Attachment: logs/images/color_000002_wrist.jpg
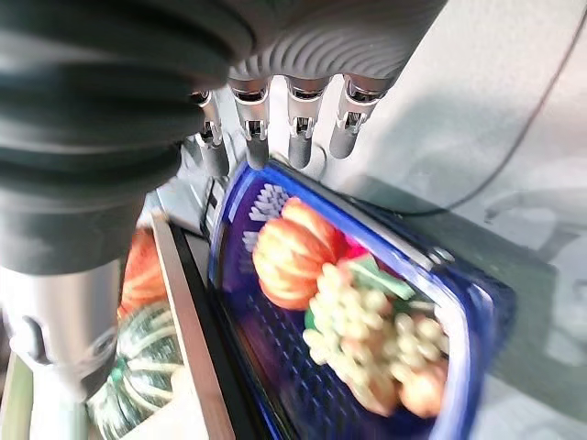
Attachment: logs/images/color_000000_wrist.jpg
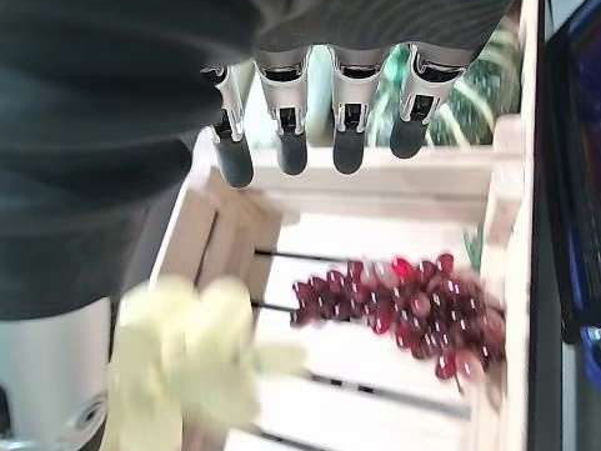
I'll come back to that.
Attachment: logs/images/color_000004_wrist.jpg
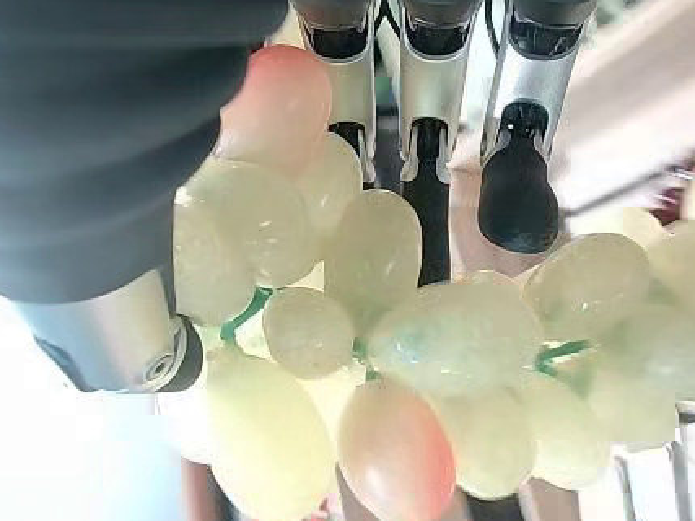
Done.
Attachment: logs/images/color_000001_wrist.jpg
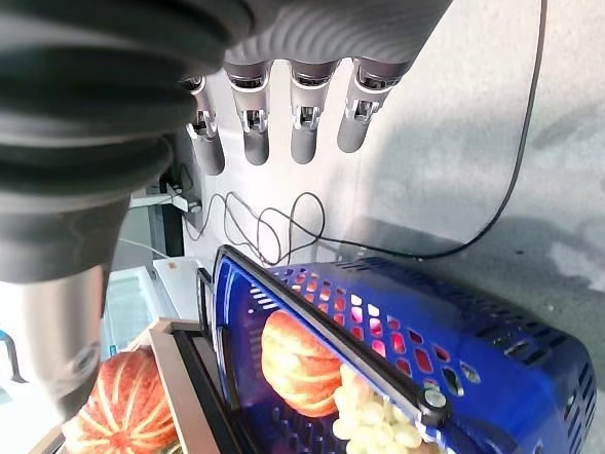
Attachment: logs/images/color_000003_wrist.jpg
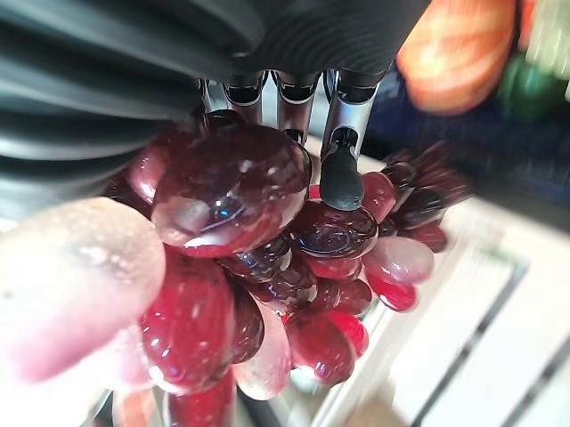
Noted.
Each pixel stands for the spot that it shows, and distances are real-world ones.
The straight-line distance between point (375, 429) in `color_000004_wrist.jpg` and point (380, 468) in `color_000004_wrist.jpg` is 0.8 cm.
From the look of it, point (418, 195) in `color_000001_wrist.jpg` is 60.4 cm from the camera.
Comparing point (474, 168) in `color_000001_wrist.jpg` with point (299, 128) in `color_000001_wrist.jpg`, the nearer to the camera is point (299, 128) in `color_000001_wrist.jpg`.
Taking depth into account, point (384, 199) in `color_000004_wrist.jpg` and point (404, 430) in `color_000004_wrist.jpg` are 4.8 cm apart.
